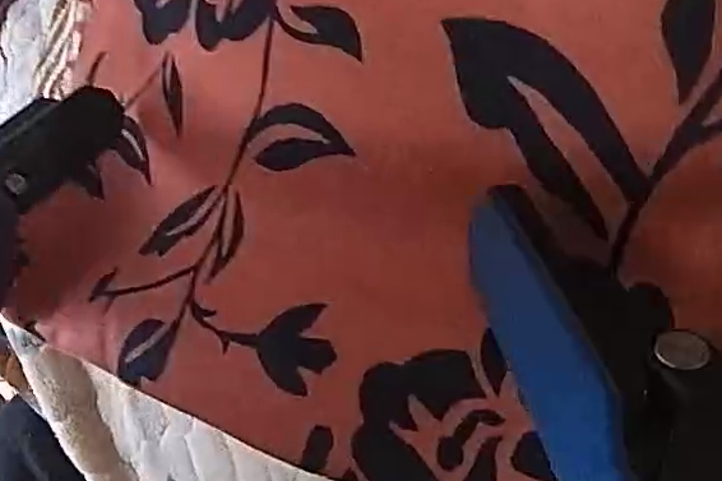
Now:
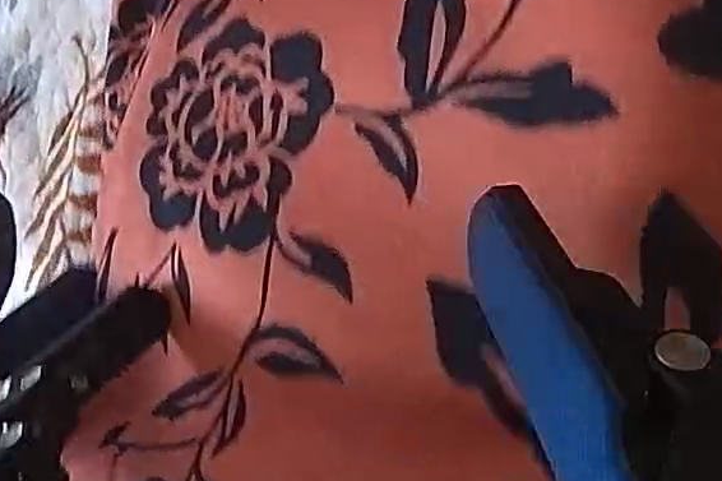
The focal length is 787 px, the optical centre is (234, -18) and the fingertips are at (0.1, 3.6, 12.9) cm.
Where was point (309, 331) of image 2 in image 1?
[315, 103]
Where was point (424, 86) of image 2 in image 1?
out of view
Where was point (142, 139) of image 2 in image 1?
out of view
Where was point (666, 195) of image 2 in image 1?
out of view
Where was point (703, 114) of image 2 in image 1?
out of view
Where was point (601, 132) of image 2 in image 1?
out of view
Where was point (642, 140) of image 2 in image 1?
out of view
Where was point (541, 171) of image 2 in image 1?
out of view
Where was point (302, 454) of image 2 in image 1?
[311, 250]
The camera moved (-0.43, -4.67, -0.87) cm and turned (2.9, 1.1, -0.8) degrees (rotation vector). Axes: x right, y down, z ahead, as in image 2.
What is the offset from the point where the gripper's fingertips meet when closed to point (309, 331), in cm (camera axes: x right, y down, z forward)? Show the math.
Match in image 1: (315, 103)
Lens distortion: too large to triangulate
Depth by eye ≈ 16.9 cm
Right of the camera ≈ 1.7 cm
Down from the camera ≈ 8.1 cm
Offset = (right, down, depth) - fingertips = (1.7, 8.1, 16.9) - (0.1, 3.6, 12.9) = (1.6, 4.5, 4.0) cm
Is that point where the fingertips would close? no
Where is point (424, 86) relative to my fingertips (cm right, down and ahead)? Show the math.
Match in image 1: out of view, so can't triangulate
Depth by eye ≈ 16.7 cm
Right of the camera = (x - centre x) · depth / focal length = (424 - 234) · 16.7 / 787 = 4.0 cm
Down from the camera = (y - centre y) · depth / focal length = (86 - (-18)) · 16.7 / 787 = 2.2 cm
Offset = (right, down, depth) - fingertips = (4.0, 2.2, 16.7) - (0.1, 3.6, 12.9) = (3.9, -1.4, 3.8) cm
Is that point where the fingertips would close? no
